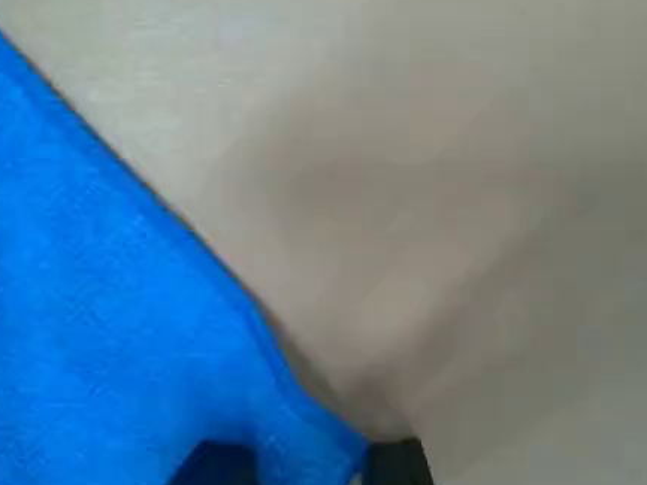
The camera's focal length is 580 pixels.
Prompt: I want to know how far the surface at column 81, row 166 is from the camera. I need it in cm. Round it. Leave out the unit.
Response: 15

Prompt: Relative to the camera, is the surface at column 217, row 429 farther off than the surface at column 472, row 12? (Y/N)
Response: Y.

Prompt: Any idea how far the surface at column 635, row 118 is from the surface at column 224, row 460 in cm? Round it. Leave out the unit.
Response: 13

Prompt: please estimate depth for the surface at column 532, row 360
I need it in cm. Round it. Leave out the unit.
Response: 15

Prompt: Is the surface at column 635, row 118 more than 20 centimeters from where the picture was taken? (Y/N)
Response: N.

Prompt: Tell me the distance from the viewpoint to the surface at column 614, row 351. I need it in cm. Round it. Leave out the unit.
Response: 15

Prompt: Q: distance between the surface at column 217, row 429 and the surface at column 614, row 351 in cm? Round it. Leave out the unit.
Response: 11

